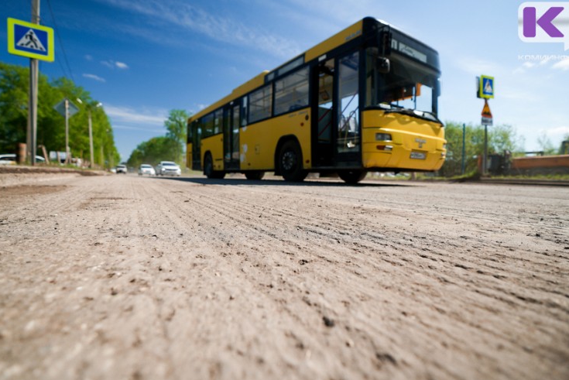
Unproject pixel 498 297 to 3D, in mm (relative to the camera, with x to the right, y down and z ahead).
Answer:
(512, 258, 662)

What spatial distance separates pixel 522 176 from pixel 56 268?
1451 centimetres

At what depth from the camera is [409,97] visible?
20.4ft

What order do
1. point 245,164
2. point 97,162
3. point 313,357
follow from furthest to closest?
point 97,162, point 245,164, point 313,357

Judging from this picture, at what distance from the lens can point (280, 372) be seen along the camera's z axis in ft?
1.40

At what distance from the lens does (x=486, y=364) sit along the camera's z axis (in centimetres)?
44

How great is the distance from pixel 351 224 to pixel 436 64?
260 inches

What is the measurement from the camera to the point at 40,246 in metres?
1.07

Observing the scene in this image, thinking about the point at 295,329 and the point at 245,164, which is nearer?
the point at 295,329

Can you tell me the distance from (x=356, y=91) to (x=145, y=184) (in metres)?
4.80

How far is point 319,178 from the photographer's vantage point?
1442 centimetres

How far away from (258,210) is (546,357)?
175 centimetres

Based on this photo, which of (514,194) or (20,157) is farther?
(20,157)

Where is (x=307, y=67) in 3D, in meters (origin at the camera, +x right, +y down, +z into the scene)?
(0.59, -3.06, 7.16)

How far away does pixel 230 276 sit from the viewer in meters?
0.82

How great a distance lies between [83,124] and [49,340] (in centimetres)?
4196

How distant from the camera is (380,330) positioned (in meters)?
0.54

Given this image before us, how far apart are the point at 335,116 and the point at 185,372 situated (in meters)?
6.59

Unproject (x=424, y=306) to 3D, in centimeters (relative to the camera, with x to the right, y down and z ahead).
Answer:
(32, 26, 63)

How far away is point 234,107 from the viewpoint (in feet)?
33.9

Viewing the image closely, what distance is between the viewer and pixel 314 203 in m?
2.51

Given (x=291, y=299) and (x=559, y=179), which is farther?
(x=559, y=179)

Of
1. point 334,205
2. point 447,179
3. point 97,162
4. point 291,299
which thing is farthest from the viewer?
point 97,162
